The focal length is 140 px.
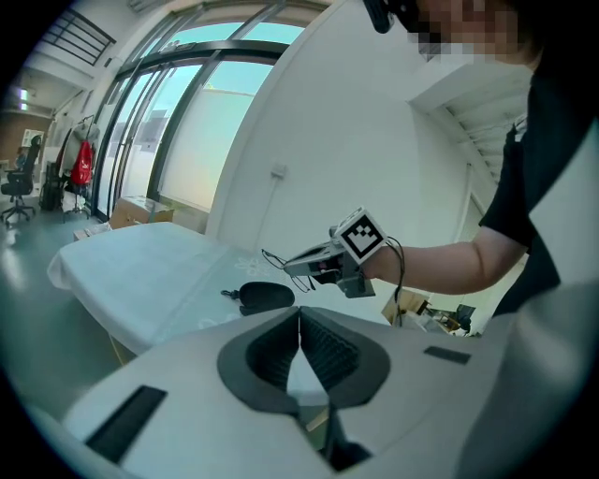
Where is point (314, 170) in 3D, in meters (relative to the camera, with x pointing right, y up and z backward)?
(0.104, 0.465, -0.907)

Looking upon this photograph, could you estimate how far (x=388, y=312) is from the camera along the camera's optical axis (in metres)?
1.224

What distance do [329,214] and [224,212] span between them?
2.457ft

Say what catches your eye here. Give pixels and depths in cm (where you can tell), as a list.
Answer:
- glasses (274, 259)
- dark oval case (267, 296): 39.4 cm

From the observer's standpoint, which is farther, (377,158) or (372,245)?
(377,158)

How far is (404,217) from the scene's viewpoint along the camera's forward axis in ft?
3.370

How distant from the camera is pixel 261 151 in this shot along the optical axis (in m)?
0.853

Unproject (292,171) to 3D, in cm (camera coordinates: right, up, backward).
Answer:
(-4.9, 45.3, -89.9)

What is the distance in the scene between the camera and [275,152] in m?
0.862

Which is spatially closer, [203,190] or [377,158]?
[377,158]

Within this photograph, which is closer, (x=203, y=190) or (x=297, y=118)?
(x=297, y=118)

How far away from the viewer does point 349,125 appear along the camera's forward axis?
0.846 metres

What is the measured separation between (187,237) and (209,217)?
0.368 meters

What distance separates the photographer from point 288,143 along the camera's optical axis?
855 millimetres

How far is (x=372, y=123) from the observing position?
0.847 meters

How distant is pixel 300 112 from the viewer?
80.7 centimetres

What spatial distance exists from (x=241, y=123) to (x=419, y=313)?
2392 millimetres

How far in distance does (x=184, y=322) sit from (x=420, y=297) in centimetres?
188.2
